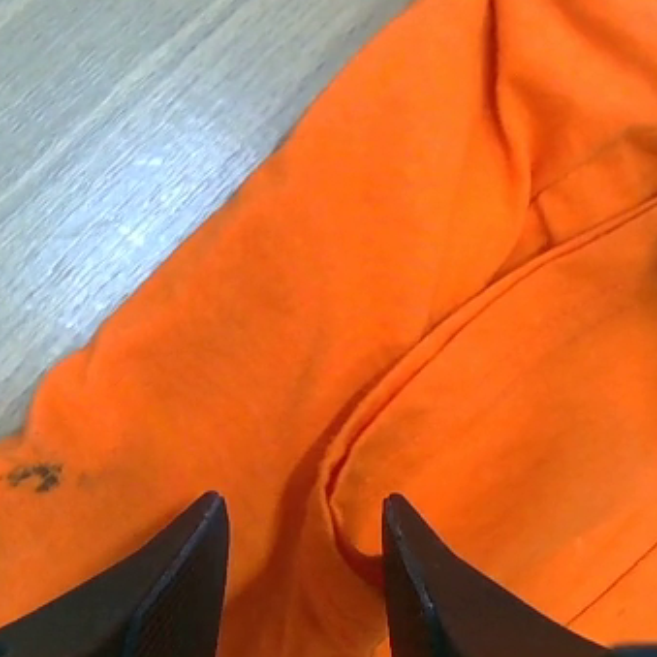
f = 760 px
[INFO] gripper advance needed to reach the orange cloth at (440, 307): 5 cm
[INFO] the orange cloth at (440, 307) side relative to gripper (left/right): right
